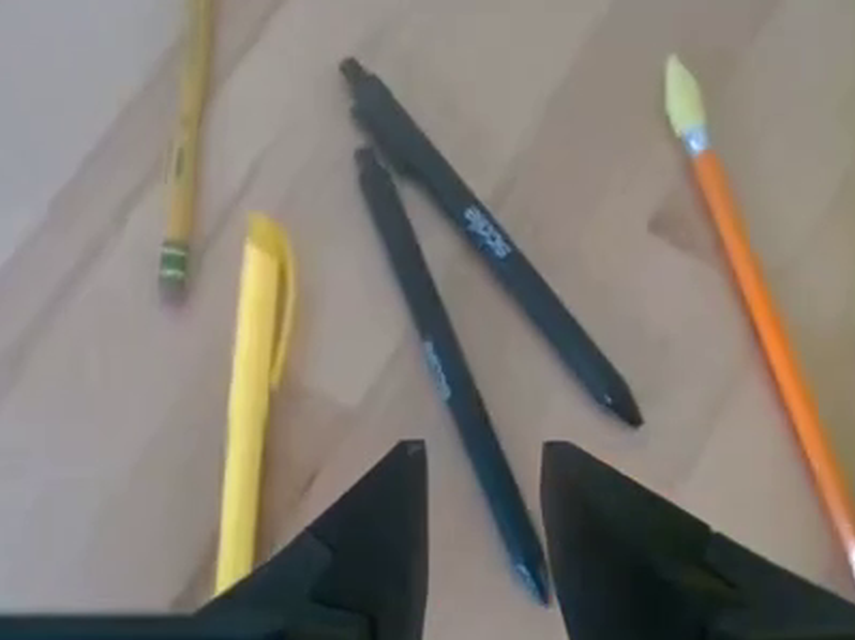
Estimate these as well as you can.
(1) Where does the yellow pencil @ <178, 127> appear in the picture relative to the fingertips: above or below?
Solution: The yellow pencil @ <178, 127> appears above the fingertips in the picture.
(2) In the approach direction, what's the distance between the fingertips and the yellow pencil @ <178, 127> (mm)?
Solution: Moving straight along its axis, the tool tip reaches the level of the yellow pencil @ <178, 127> after 131 mm.
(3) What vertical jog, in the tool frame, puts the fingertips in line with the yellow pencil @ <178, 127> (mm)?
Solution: The gripper's vertical error to the yellow pencil @ <178, 127>, expressed in its own frame, is 50 mm up.
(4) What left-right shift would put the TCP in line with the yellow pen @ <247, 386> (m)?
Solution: The side-to-side move that centers the gripper on the yellow pen @ <247, 386> is 0.055 m left.
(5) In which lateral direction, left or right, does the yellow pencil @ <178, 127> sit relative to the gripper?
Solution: The side of the gripper that the yellow pencil @ <178, 127> is on is the left.
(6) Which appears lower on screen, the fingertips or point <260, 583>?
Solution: Point <260, 583> is lower in the image.
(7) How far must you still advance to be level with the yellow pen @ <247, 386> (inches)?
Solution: The approach-axis offset between the TCP and the yellow pen @ <247, 386> is 3.2 in.
